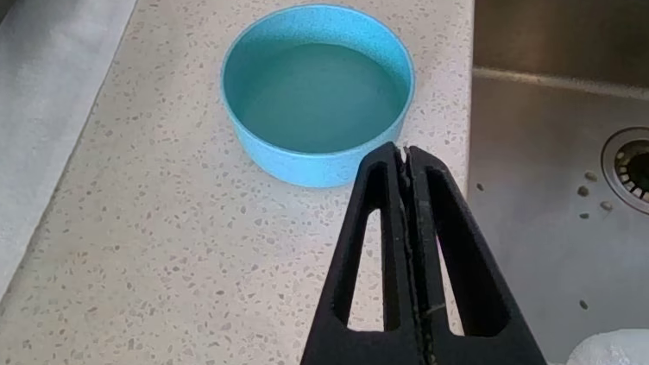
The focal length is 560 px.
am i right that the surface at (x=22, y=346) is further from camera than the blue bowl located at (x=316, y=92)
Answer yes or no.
no
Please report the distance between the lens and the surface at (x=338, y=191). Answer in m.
That's 0.349 m.
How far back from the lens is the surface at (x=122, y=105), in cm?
Around 38.1 cm.
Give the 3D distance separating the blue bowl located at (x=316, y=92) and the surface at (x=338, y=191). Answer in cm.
It's about 6.8 cm.
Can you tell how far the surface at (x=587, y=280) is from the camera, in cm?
I'd say 47.4 cm.
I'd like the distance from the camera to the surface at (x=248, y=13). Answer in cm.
I'd say 42.1 cm.
